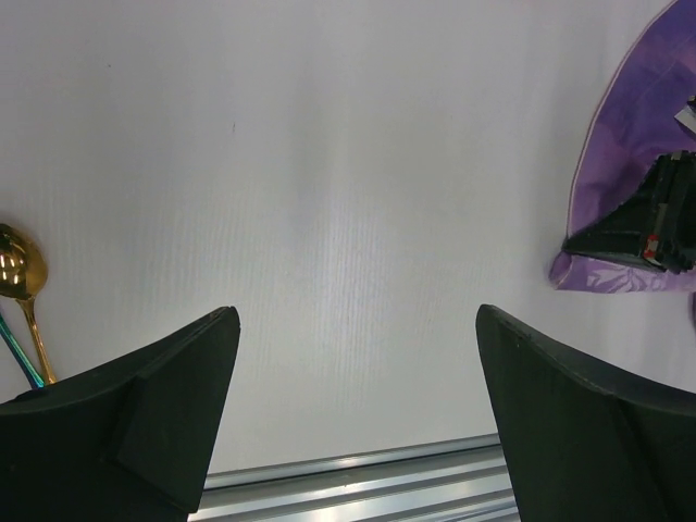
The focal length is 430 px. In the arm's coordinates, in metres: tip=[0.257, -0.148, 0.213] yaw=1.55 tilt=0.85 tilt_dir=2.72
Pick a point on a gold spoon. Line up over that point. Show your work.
Gold spoon: pixel (23, 265)
Where the gripper would land: (257, 262)
Error right in the image ≈ -0.146 m
Error up in the image ≈ 0.005 m
Image right, in the arm's axes = (cos(yaw), sin(yaw)) = (cos(1.55), sin(1.55)) = (0.021, 1.000)
Image up, in the arm's axes = (-sin(yaw), cos(yaw)) = (-1.000, 0.021)
Move = error right * image right + error up * image up = -0.146 * (0.021, 1.000) + 0.005 * (-1.000, 0.021) = (-0.008, -0.146) m
Goal = tip + move = (0.257, -0.148) + (-0.008, -0.146) = (0.249, -0.294) m
Distance to move = sqrt((-0.008)^2 + (-0.146)^2) = 0.146 m
Lined up before moving (within 0.02 m)? 0.146 >= 0.02, so no
